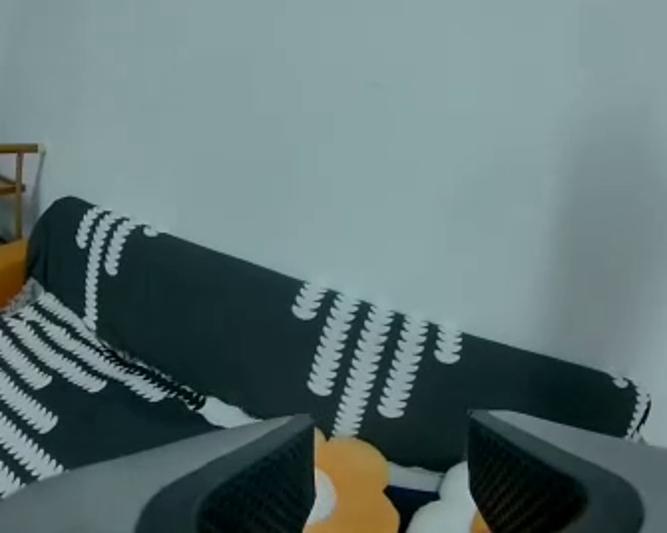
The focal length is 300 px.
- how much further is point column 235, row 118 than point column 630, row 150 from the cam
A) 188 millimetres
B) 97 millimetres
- A
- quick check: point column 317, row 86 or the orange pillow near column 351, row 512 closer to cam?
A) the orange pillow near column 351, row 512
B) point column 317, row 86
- A
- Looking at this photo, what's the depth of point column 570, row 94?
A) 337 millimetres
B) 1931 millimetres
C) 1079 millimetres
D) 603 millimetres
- A
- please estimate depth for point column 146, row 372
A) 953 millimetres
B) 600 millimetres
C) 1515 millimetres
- B
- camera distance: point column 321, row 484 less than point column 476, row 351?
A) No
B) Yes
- B
